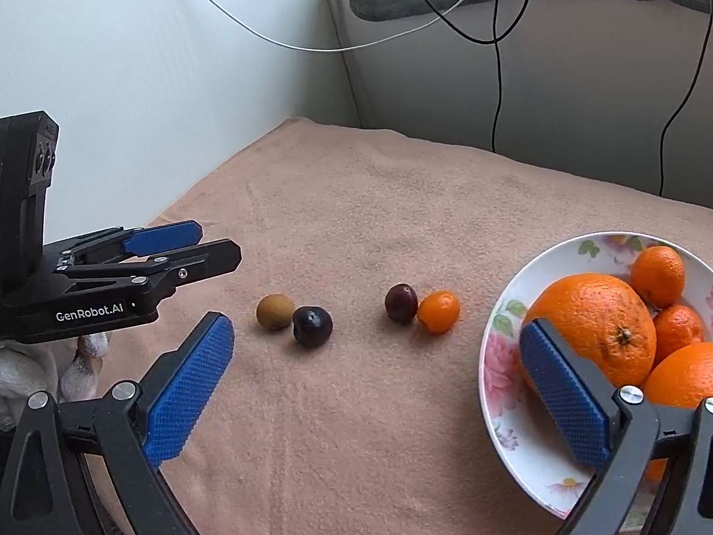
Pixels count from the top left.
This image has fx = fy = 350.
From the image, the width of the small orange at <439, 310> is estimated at 2.6 cm.
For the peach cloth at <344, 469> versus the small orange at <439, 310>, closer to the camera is the peach cloth.
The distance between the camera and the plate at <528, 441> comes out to 12.6 cm.
